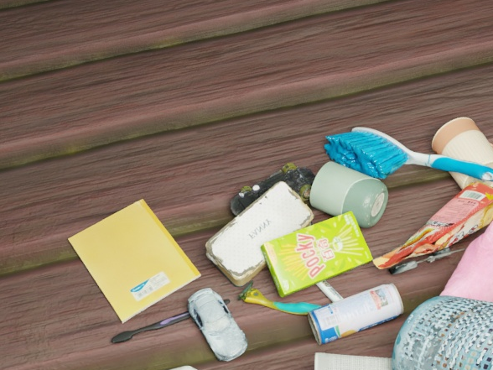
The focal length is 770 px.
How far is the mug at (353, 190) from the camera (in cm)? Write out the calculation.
Opposite edges: (313, 180), (385, 209)
True size across the view ≈ 12.7 cm
Size in the image = √((385 - 313)² + (209 - 180)²) = 78 px
Distance = focal length × true size / size in the image = 770 × 12.7 / 78 = 125.4 cm
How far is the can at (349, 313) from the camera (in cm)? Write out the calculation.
Opposite edges: (311, 329), (400, 297)
True size across the view ≈ 14.0 cm
Size in the image = √((400 - 311)² + (329 - 297)²) = 95 px
Distance = focal length × true size / size in the image = 770 × 14.0 / 95 = 113.5 cm
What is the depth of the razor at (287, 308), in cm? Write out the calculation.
Opposite edges: (242, 289), (309, 312)
True size across the view ≈ 10.8 cm
Size in the image = √((309 - 242)² + (312 - 289)²) = 71 px
Distance = focal length × true size / size in the image = 770 × 10.8 / 71 = 117.1 cm
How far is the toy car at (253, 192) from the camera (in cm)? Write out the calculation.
Opposite edges: (233, 196), (314, 181)
True size across the view ≈ 13.8 cm
Size in the image = √((314 - 233)² + (196 - 181)²) = 82 px
Distance = focal length × true size / size in the image = 770 × 13.8 / 82 = 129.6 cm
